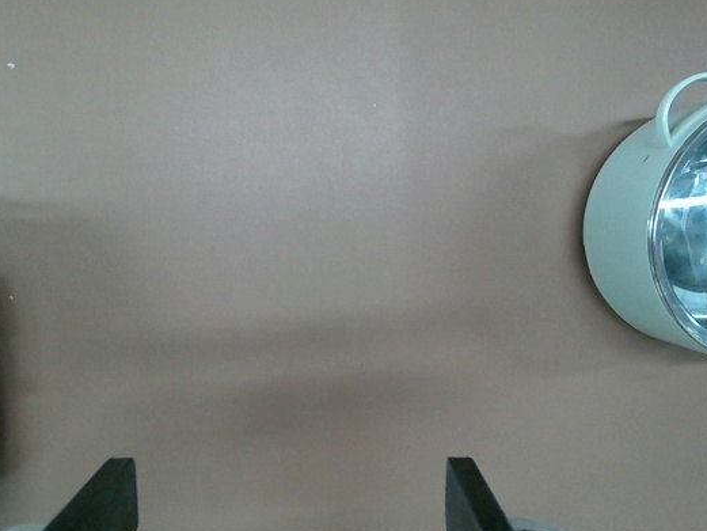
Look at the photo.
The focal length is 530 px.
What distance is point 204,519 from the camera at (centimeters)?
Looking through the camera, point 204,519 is about 58.4 centimetres away.
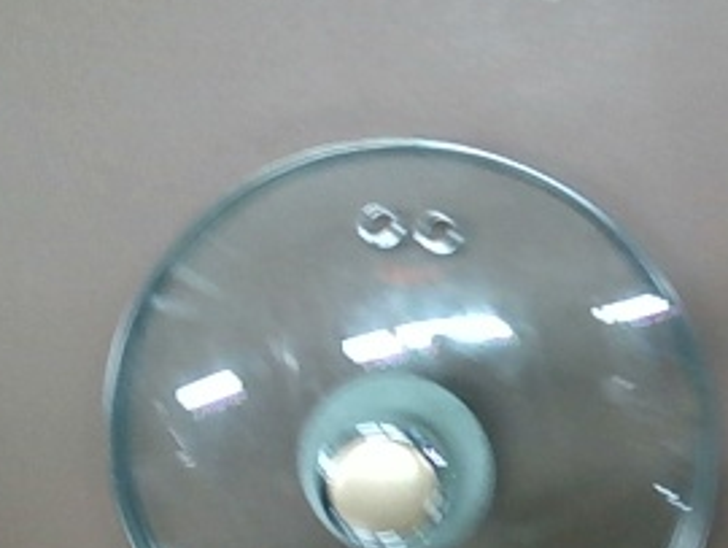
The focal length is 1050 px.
What distance is point 36,93 from the camera at (centimeters)?
Looking through the camera, point 36,93 is about 42.2 centimetres away.
